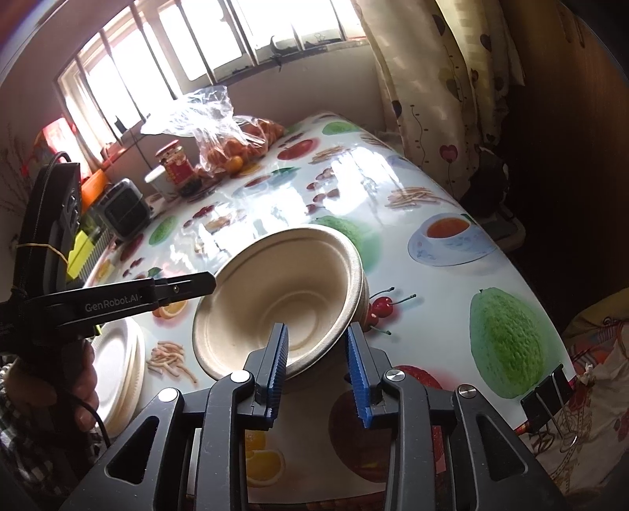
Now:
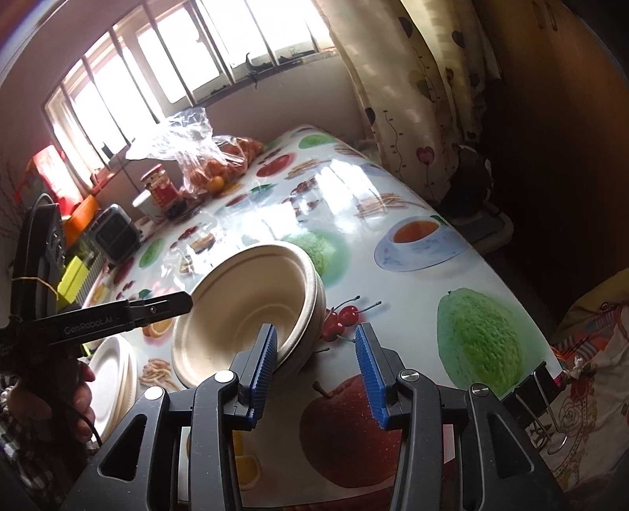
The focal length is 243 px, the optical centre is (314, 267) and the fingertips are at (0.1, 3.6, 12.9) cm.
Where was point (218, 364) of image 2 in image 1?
[243, 352]
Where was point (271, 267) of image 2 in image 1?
[304, 251]
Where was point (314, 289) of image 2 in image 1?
[360, 277]
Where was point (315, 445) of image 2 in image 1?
[344, 440]
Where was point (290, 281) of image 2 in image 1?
[325, 267]
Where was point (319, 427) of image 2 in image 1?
[349, 421]
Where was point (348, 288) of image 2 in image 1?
[381, 278]
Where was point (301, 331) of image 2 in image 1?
[347, 319]
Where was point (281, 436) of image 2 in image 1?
[308, 430]
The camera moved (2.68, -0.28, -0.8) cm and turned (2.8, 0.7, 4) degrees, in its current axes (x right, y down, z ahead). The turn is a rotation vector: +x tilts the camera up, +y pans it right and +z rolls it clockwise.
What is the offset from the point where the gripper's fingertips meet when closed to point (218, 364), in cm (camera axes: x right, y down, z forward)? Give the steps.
Match in image 1: (243, 352)
Lens distortion: too large to triangulate
Estimated depth ≈ 17.0 cm
Right of the camera ≈ -7.6 cm
Down from the camera ≈ 7.7 cm
Offset = (right, down, depth) − fingertips = (-7.6, 7.7, 17.0) − (0.1, 3.6, 12.9) = (-7.7, 4.1, 4.1) cm
Would closing now pinch that exact spot? no
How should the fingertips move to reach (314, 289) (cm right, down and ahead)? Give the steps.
Match in image 1: (360, 277)
Lens distortion: small
Without the rotation = (360, 277) rotated by (-2.8, -0.7, -4) degrees = (358, 286)
Disparity in x = 358 − 314 = 44 px
Pixels from centre = 358 − 314 = 44 px
Depth = (focal length × move right − pixels from centre × move ahead) ÷ disparity = (243 × 2.68 − 44 × (-0.8)) ÷ 44 = (651.24 − (-35.2)) ÷ 44 = 686.44 ÷ 44 = 15.6 cm
Right of the camera = (x − centre x) × depth ÷ focal length = (314 − 314) × 15.6 ÷ 243 = 0.0 cm
Down from the camera = (y − centre y) × depth ÷ focal length = (289 − 267) × 15.6 ÷ 243 = 1.4 cm
Offset = (right, down, depth) − fingertips = (0.0, 1.4, 15.6) − (0.1, 3.6, 12.9) = (-0.1, -2.2, 2.7) cm
Would closing now pinch that exact spot? no
